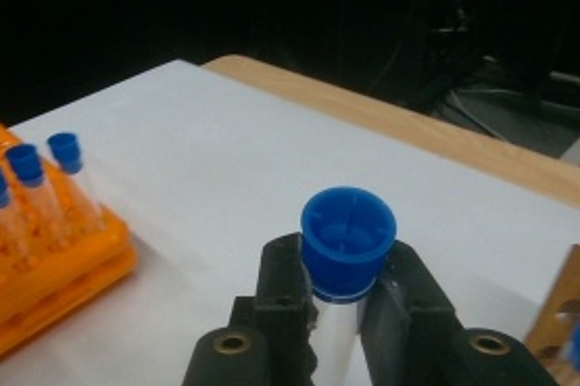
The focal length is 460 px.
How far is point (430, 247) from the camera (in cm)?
33.7
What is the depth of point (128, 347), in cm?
28.4
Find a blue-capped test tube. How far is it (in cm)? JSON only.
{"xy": [21, 155], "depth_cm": 23.5}
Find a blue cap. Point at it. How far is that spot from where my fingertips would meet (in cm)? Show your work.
Where the fingertips would meet: pixel (325, 276), depth: about 11.2 cm
Blue cap: pixel (349, 226), depth: about 7.5 cm
Forward = object depth - fingertip depth = 7.5 - 11.2 = -3.7 cm
Right of the fingertips: about 0.1 cm
Down from the fingertips: about -1.0 cm
Straight-line distance = sqrt(forward^2 + right^2 + down^2) = sqrt((-3.7)^2 + 0.1^2 + (-1.0)^2) = 3.8 cm
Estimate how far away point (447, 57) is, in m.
1.727
